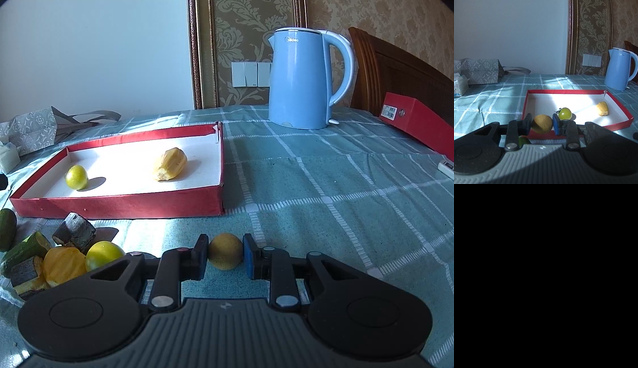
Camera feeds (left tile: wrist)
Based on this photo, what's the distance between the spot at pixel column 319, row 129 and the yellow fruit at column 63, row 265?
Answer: Around 50.5 cm, point to point.
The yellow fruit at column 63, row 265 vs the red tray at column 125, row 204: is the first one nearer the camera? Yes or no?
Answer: yes
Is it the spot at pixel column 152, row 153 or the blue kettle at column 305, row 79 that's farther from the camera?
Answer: It would be the blue kettle at column 305, row 79.
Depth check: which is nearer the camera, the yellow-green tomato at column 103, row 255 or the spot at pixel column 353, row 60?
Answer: That would be the yellow-green tomato at column 103, row 255.
